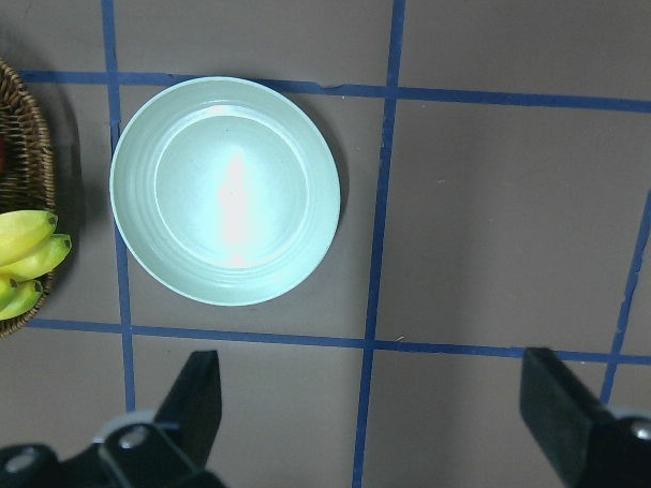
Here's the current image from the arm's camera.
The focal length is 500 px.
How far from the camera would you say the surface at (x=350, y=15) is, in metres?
The camera is 0.409m from the surface at (x=350, y=15).
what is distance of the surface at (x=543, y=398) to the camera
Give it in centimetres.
Its depth is about 12.9cm.
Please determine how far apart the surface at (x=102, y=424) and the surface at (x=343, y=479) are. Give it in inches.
I'd say 10.3in.
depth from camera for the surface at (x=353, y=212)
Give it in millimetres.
It's 457mm away.
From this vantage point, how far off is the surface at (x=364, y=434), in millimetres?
I'd estimate 525mm.
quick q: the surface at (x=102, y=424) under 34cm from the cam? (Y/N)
N
